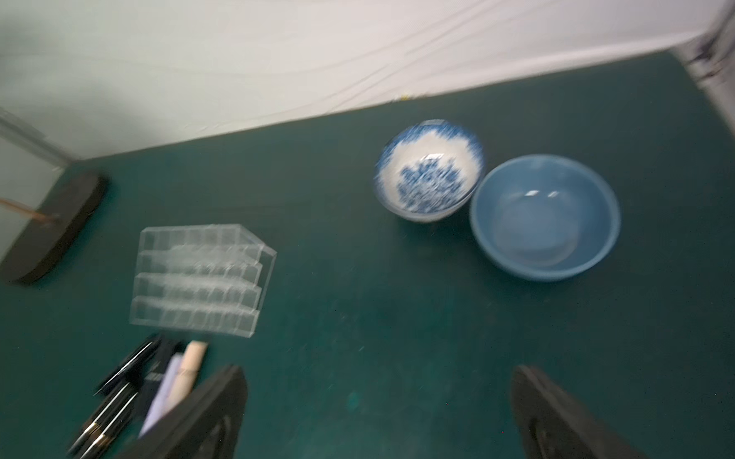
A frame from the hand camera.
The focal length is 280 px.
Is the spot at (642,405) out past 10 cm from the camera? yes
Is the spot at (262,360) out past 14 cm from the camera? yes
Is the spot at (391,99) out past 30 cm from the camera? yes
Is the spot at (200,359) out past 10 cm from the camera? yes
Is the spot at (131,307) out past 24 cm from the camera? yes
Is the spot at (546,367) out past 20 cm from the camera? yes
